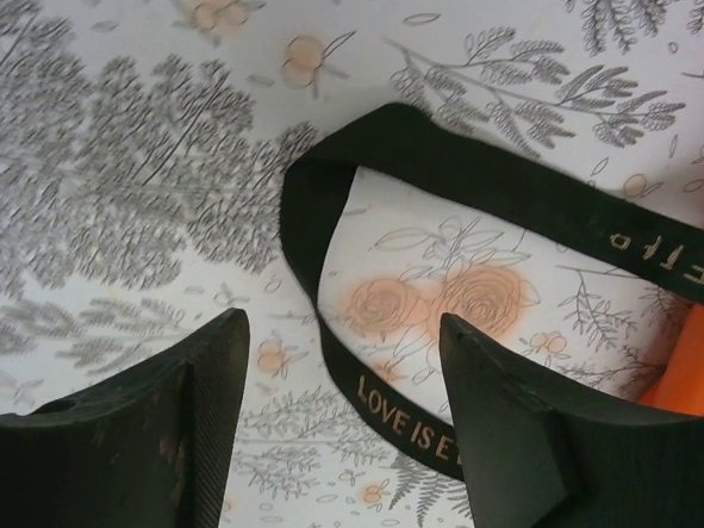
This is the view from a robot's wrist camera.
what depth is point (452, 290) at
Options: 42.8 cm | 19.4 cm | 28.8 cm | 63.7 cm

19.4 cm

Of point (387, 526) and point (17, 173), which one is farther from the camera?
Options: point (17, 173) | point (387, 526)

point (387, 526)

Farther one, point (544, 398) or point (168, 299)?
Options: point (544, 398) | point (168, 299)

point (168, 299)

